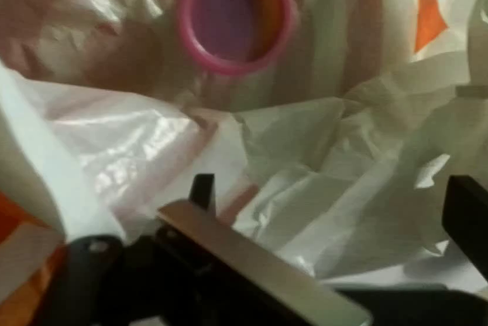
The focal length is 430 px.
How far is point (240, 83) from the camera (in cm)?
24.8
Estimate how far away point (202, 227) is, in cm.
10.8
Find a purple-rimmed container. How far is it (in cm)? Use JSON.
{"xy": [237, 5], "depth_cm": 19.3}
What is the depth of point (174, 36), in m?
0.234
